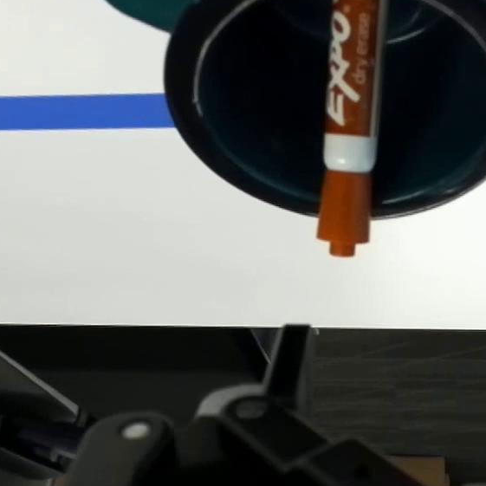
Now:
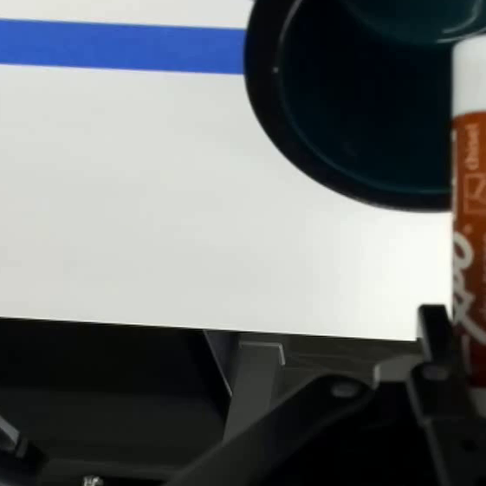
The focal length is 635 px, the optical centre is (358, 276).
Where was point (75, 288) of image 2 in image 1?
[124, 298]
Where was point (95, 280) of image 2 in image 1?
[141, 291]
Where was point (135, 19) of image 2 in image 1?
[159, 90]
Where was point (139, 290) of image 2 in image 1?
[179, 298]
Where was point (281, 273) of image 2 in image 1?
[305, 278]
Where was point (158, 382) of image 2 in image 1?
[203, 359]
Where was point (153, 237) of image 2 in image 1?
[189, 256]
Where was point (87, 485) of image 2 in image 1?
hidden
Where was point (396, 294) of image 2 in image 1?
[410, 290]
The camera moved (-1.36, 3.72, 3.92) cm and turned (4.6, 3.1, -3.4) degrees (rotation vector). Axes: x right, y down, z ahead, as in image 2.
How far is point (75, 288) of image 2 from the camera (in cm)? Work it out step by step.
In image 1: (124, 298)
Lens distortion: small
Without the rotation = (124, 298) rotated by (-4.6, -3.1, 3.4) degrees = (80, 335)
Shift in y = 335 − 288 = 47 px
Pixels from centre = 335 − 276 = 59 px
Depth = (focal length × move down − pixels from centre × move ahead) / shift = (635 × 3.72 − 59 × 3.92) / 47 = (2362.2 − 231.28) / 47 = 2130.92 / 47 = 45.3 cm
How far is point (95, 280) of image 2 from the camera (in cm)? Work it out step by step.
In image 1: (141, 291)
Lens distortion: small
Without the rotation = (141, 291) rotated by (-4.6, -3.1, 3.4) degrees = (99, 329)
Shift in y = 329 − 280 = 49 px
Pixels from centre = 329 − 276 = 53 px
Depth = (focal length × move down − pixels from centre × move ahead) / shift = (635 × 3.72 − 53 × 3.92) / 49 = (2362.2 − 207.76) / 49 = 2154.44 / 49 = 44.0 cm
